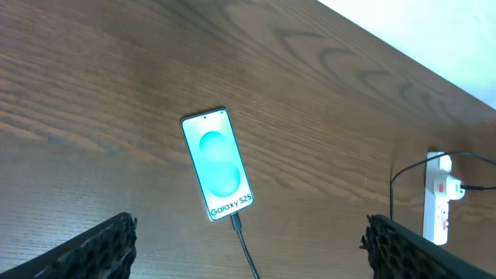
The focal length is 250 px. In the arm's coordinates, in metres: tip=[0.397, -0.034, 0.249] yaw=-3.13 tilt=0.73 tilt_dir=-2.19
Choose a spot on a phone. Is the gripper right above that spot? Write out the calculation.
Phone: pixel (207, 128)
Spot straight below the gripper: (155, 186)
Offset right in the picture: about 0.064 m
Offset up in the picture: about 0.078 m
Picture right, in the arm's axes = (cos(yaw), sin(yaw)) = (cos(-3.13), sin(-3.13)) = (-1.000, -0.012)
Picture up, in the arm's axes = (-sin(yaw), cos(yaw)) = (0.012, -1.000)
Move = offset right * picture right + offset up * picture up = 0.064 * (-1.000, -0.012) + 0.078 * (0.012, -1.000) = (-0.063, -0.079) m
Target = tip + move = (0.397, -0.034) + (-0.063, -0.079) = (0.334, -0.113) m
Distance to move = sqrt((-0.063)^2 + (-0.079)^2) = 0.101 m
Lined up (within 0.02 m)? 0.101 >= 0.02, so no
